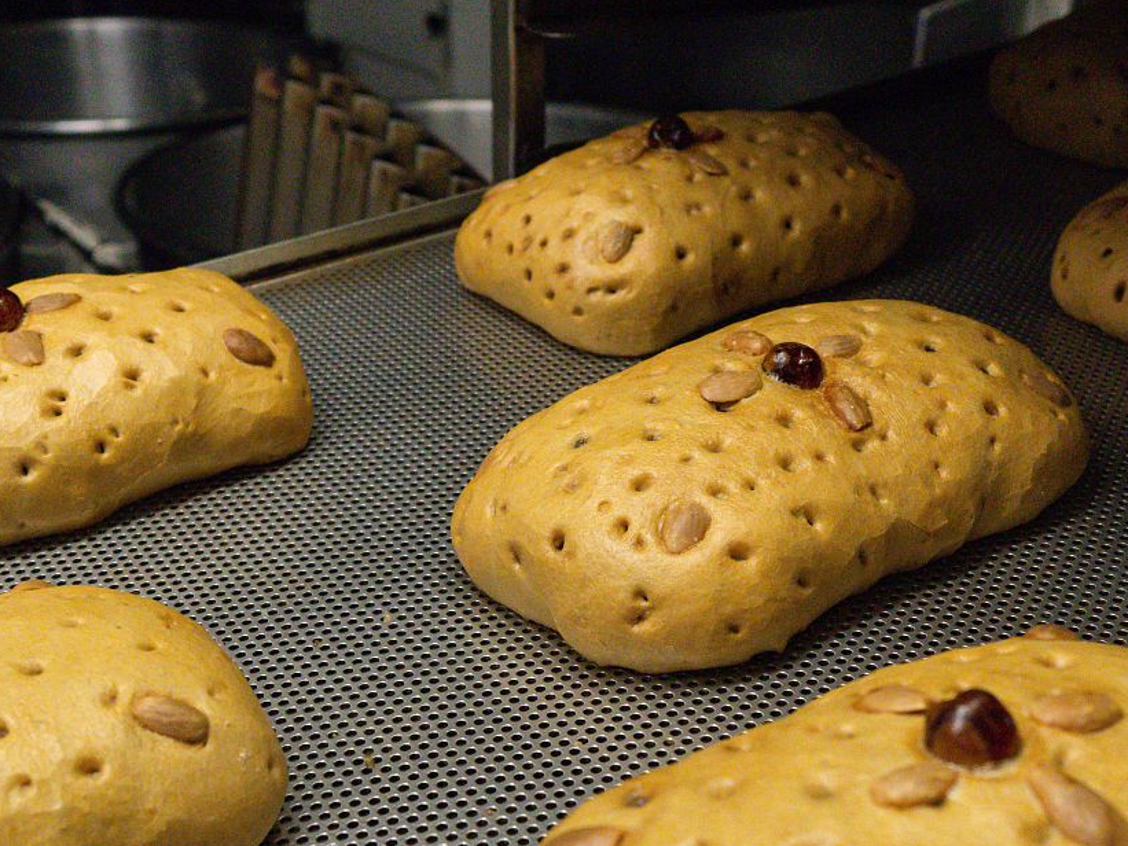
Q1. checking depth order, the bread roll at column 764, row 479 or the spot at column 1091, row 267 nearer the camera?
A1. The bread roll at column 764, row 479.

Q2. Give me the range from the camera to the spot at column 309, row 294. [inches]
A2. About 24.3 inches.

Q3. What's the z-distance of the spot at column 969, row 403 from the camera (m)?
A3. About 0.524 meters.

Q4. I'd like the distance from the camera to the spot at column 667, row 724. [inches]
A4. About 19.0 inches.

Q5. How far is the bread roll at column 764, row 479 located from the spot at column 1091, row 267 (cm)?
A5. About 15.5 centimeters.

